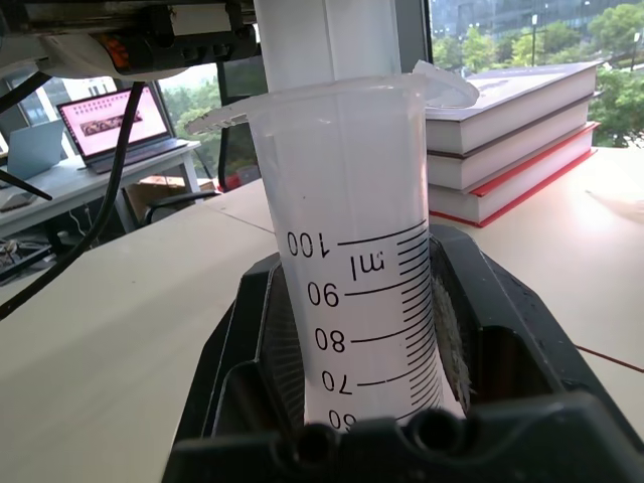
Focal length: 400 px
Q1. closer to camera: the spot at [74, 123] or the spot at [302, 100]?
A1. The spot at [302, 100]

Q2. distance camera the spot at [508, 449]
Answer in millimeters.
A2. About 52mm

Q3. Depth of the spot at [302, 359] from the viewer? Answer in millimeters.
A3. About 84mm

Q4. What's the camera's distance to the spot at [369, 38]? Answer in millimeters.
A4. About 69mm

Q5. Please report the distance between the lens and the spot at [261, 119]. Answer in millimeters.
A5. About 71mm

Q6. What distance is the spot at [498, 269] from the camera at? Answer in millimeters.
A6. About 73mm

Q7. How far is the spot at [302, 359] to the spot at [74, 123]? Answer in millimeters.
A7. About 1261mm

